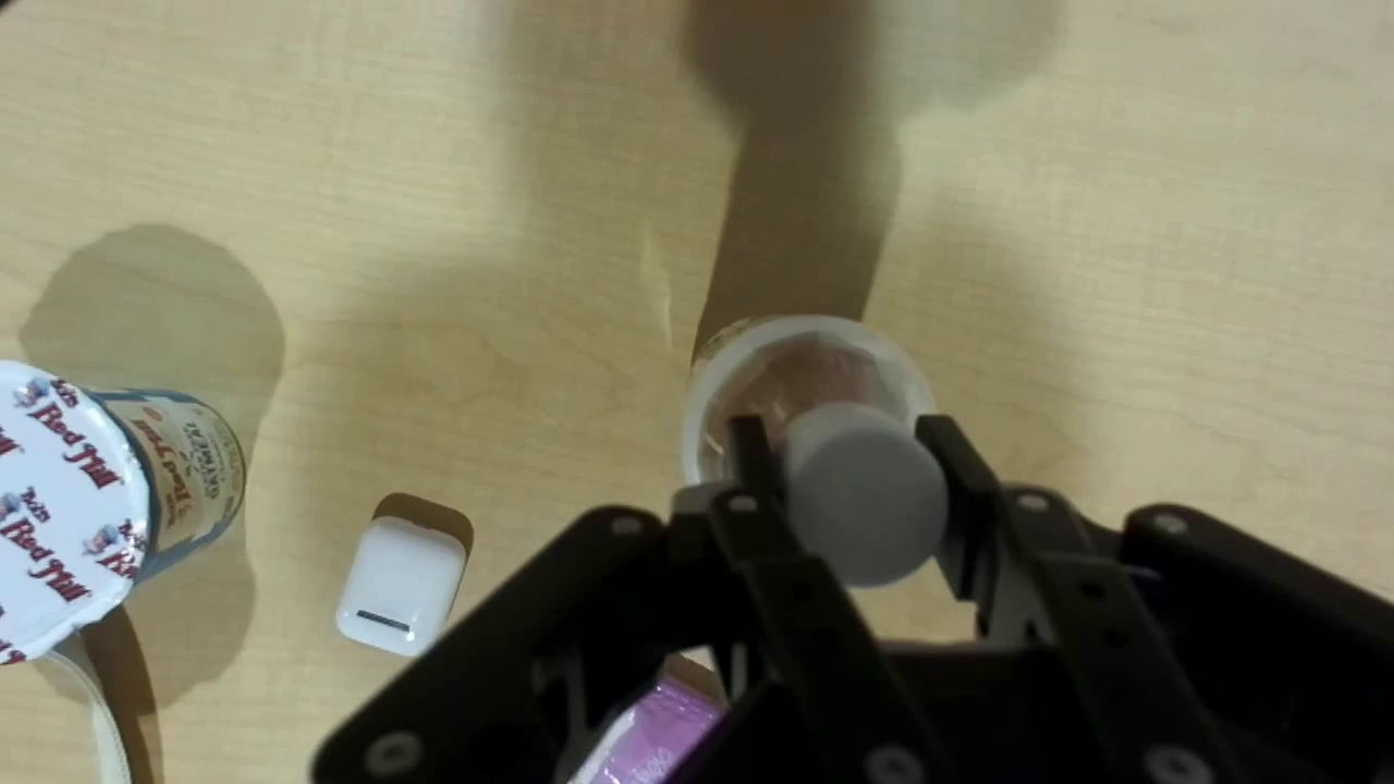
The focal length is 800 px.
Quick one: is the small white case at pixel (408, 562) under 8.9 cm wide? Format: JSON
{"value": true}
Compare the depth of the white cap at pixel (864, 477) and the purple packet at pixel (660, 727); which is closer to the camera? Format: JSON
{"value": "white cap"}
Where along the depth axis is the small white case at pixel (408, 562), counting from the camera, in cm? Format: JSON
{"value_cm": 32.8}
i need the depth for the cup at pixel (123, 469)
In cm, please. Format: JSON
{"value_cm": 25.6}
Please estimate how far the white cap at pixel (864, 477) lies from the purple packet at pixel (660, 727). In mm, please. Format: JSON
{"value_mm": 228}
